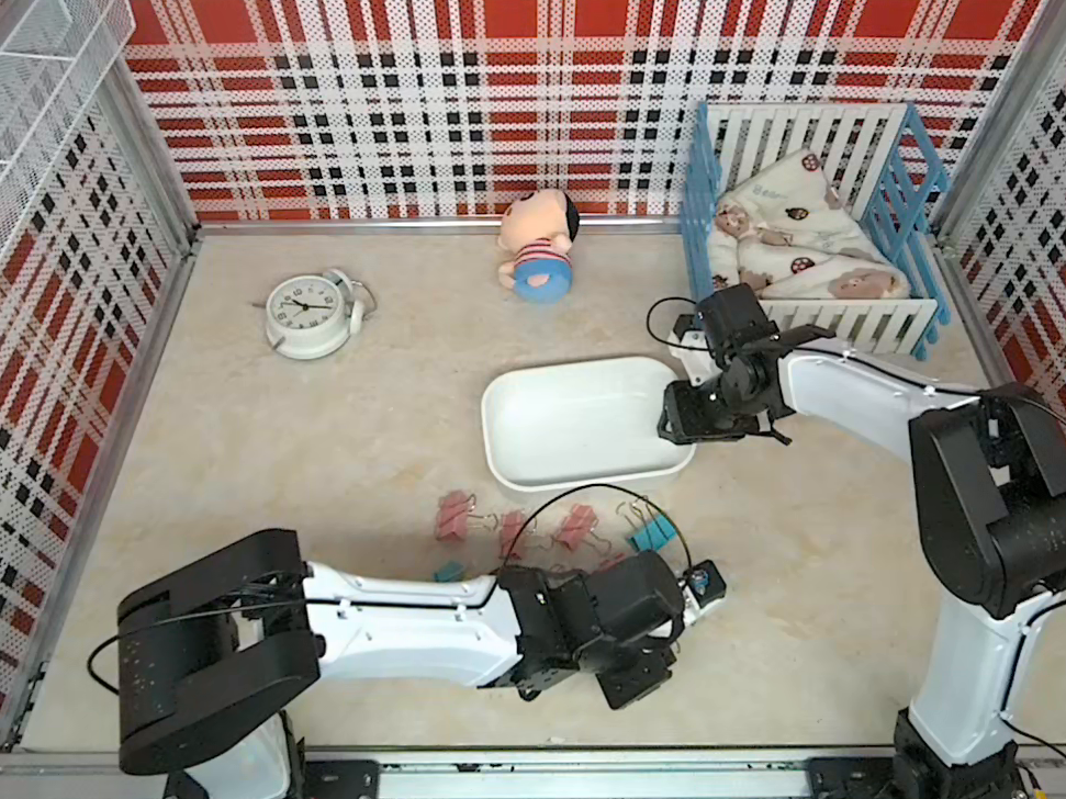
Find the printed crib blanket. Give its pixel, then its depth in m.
(787, 232), 1.191 m
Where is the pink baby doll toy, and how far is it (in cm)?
(539, 226), 113.1 cm
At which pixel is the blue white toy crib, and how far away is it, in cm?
(833, 216), 118.3 cm
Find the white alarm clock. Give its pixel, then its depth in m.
(310, 317), 1.075 m
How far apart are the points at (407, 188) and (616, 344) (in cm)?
42.1
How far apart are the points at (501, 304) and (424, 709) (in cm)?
52.6
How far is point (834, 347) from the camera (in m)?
0.697
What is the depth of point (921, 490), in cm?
54.6
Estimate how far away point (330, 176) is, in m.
1.233
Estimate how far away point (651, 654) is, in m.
0.717
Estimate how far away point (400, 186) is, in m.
1.258
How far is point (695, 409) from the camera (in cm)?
88.4
